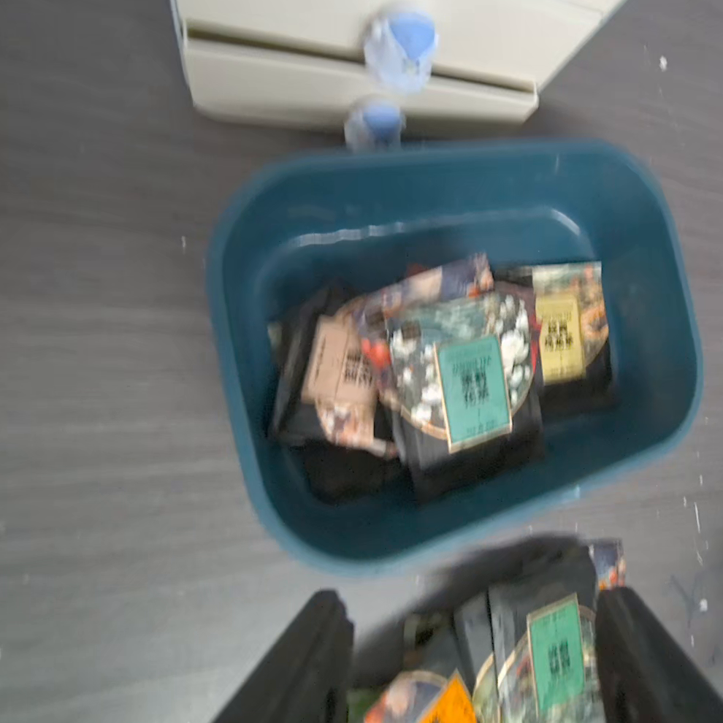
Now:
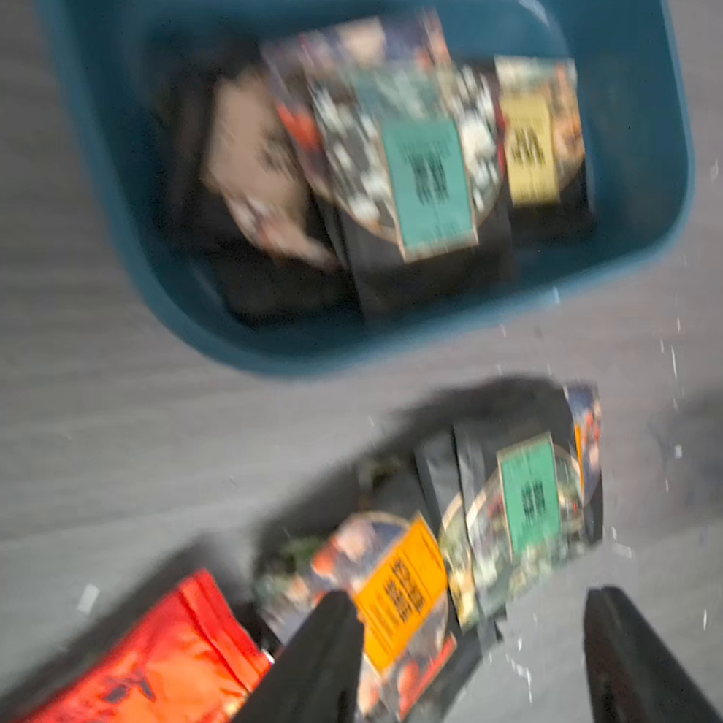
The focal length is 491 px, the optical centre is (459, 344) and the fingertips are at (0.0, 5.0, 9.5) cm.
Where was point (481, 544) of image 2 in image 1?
[510, 702]
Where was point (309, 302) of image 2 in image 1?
[374, 482]
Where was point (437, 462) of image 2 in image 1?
[473, 623]
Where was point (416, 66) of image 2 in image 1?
[468, 301]
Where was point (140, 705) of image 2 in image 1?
out of view
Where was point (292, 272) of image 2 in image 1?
[362, 461]
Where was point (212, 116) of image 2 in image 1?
[312, 344]
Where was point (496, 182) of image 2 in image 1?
[528, 378]
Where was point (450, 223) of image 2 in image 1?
[490, 419]
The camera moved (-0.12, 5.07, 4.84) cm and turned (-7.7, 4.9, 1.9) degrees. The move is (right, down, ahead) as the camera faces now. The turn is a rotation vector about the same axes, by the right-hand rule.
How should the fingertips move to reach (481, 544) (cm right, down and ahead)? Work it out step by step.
Match in image 1: (510, 702)
Lens distortion: small, but non-square pixels can throw off triangulation
Depth ≈ 22.2 cm
Right of the camera ≈ 1.0 cm
Down from the camera ≈ 8.5 cm
From the fingertips = (right, down, depth) − fingertips = (1.0, 8.5, 22.2) − (0.0, 5.0, 9.5) = (1.0, 3.5, 12.7) cm
Would the fingertips close on that exact spot? no
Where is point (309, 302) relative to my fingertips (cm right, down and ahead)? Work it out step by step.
Match in image 1: (374, 482)
Lens distortion: small, but non-square pixels can throw off triangulation
Depth ≈ 20.8 cm
Right of the camera = (x − centre x) × depth ÷ focal length = (309 − 459) × 20.8 ÷ 491 = -6.4 cm
Down from the camera = (y − centre y) × depth ÷ focal length = (302 − 344) × 20.8 ÷ 491 = -1.8 cm
From the fingertips = (right, down, depth) − fingertips = (-6.4, -1.8, 20.8) − (0.0, 5.0, 9.5) = (-6.4, -6.8, 11.3) cm
Would the fingertips close on that exact spot? no
